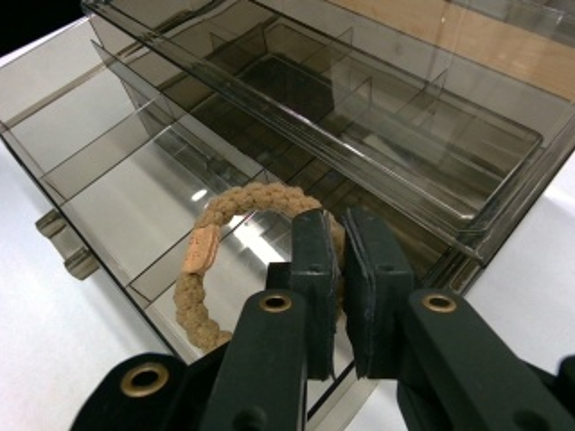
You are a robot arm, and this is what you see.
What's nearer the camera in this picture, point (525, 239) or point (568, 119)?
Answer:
Point (568, 119).
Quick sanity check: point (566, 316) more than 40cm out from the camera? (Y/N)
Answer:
N.
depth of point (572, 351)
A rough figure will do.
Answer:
18cm.
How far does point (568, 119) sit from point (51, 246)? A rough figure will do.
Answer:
28cm.
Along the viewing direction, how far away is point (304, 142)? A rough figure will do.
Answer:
14cm.
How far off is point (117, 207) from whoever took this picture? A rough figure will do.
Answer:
27cm.
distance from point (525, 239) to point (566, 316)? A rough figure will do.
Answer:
5cm.
